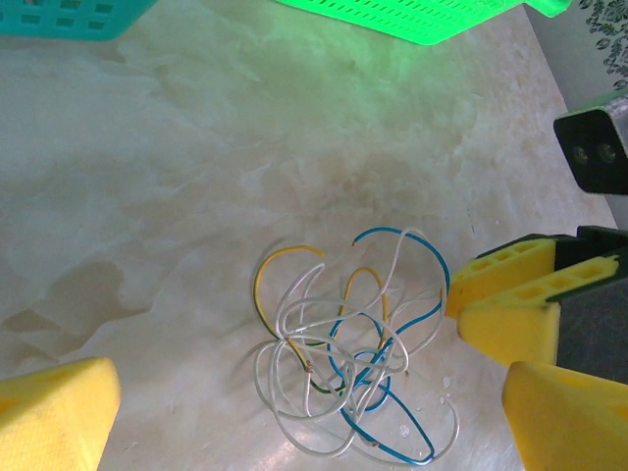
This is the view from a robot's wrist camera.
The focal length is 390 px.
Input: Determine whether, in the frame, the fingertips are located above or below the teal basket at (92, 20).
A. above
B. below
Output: B.
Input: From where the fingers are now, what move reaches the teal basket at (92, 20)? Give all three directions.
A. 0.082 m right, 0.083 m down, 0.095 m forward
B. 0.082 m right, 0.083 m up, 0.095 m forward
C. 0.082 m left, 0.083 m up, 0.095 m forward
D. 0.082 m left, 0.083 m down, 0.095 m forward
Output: C.
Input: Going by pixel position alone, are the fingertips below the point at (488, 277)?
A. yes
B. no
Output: A.
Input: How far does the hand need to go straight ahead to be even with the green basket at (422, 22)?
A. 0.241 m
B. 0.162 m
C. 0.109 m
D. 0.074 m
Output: A.
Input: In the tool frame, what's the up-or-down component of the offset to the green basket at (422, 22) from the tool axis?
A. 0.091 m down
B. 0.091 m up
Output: B.
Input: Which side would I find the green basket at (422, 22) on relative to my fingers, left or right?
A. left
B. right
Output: B.
